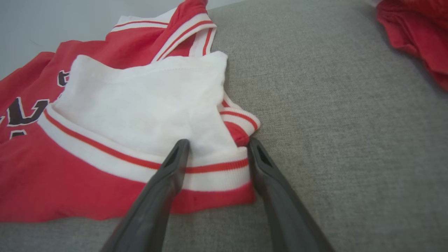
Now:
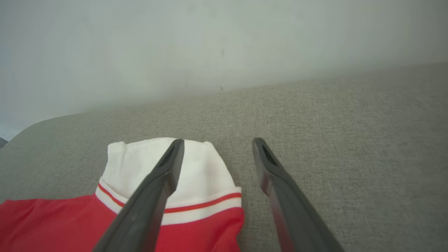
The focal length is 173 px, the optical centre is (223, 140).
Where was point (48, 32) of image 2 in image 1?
out of view
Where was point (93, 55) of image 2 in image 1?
out of view
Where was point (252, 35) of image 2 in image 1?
out of view
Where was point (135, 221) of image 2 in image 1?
on the gripper
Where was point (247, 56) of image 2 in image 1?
out of view
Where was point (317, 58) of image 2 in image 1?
out of view
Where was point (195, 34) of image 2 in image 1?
out of view
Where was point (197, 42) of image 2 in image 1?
out of view
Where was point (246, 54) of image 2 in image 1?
out of view
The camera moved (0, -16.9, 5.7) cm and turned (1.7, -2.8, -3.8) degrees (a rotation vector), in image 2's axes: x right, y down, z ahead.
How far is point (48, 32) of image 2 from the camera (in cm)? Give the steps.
Match in image 1: out of view, so can't triangulate
Estimated depth ≈ 34.5 cm
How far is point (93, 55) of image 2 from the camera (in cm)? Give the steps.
Match in image 1: out of view, so can't triangulate
Estimated depth ≈ 37.6 cm
